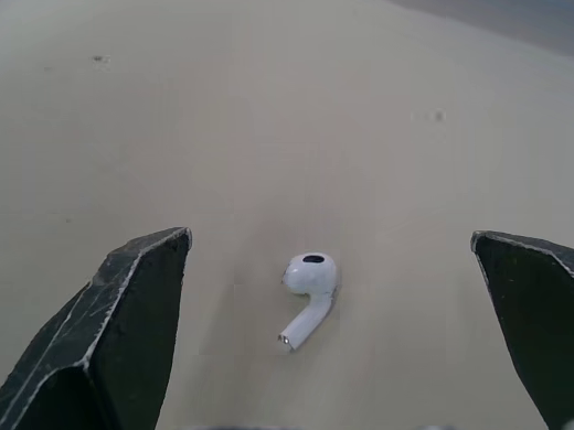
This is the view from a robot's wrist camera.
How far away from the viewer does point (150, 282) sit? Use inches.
about 3.1 in

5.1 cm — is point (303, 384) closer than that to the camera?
no

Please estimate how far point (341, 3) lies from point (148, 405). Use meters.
about 0.219 m

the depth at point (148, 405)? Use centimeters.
about 7.3 cm

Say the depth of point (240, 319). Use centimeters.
about 12.3 cm

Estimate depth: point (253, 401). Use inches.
about 4.4 in

